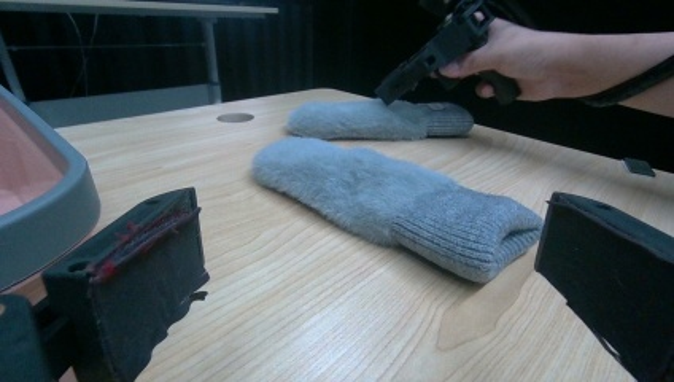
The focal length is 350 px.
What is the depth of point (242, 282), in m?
0.19
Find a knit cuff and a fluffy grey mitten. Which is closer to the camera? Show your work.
Knit cuff: at (469, 228), depth ≈ 18.7 cm
Fluffy grey mitten: at (395, 202), depth ≈ 22.4 cm
Depths: 18.7 < 22.4
Closer: knit cuff
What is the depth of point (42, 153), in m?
0.14
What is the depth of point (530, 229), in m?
0.21
